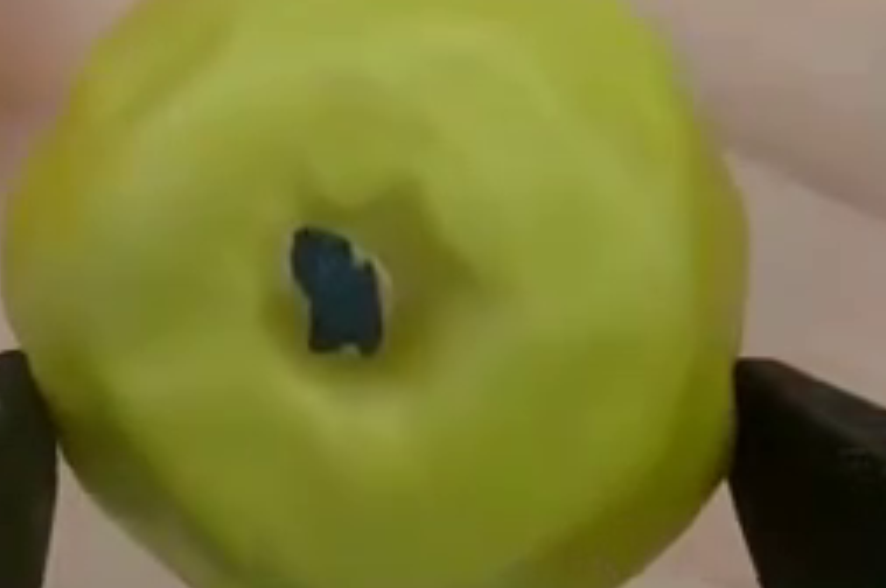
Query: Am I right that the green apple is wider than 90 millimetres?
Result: No
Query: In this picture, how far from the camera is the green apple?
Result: 89 millimetres
